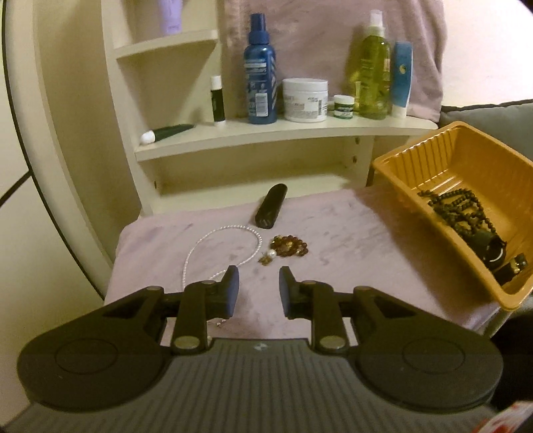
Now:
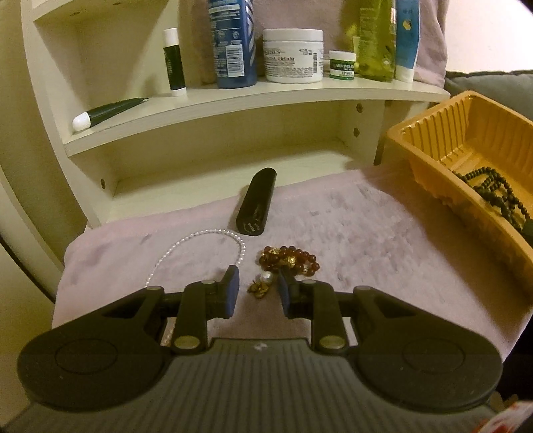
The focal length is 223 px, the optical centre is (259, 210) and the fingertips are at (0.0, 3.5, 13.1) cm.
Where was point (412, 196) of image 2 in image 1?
[392, 210]
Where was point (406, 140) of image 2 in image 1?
[388, 168]
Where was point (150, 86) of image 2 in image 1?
[197, 115]
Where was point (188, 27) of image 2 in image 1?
[228, 73]
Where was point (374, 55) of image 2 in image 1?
[370, 98]
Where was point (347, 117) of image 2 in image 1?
[346, 148]
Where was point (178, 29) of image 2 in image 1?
[221, 75]
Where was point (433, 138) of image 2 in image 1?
[417, 165]
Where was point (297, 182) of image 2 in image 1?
[302, 195]
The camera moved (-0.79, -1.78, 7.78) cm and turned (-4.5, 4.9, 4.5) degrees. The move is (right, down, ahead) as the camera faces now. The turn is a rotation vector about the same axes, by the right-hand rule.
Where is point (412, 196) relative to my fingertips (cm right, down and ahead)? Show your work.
Match in image 1: (392, 210)
Lens distortion: too large to triangulate
Depth ≈ 18.7 cm
Right of the camera ≈ 15.6 cm
Down from the camera ≈ -1.5 cm
From the fingertips = (right, down, depth) − fingertips = (15.6, -1.5, 18.7) − (0.0, 3.5, 13.1) = (15.6, -5.0, 5.6) cm
Between the fingers? no
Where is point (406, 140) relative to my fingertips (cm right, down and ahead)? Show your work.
Match in image 1: (388, 168)
Lens distortion: too large to triangulate
Depth ≈ 18.5 cm
Right of the camera ≈ 15.1 cm
Down from the camera ≈ -7.2 cm
From the fingertips = (right, down, depth) − fingertips = (15.1, -7.2, 18.5) − (0.0, 3.5, 13.1) = (15.1, -10.7, 5.4) cm
Between the fingers? no
